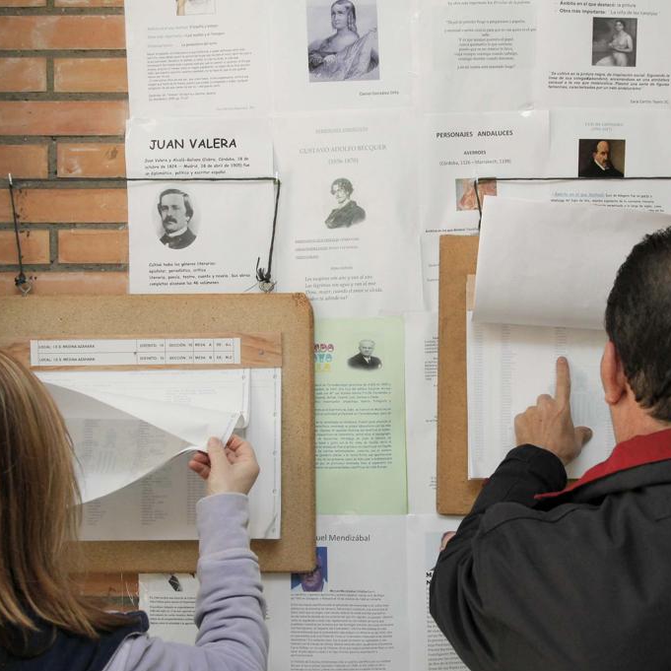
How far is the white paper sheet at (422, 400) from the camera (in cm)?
153.2
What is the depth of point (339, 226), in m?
1.53
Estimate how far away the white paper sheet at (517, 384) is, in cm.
148.4
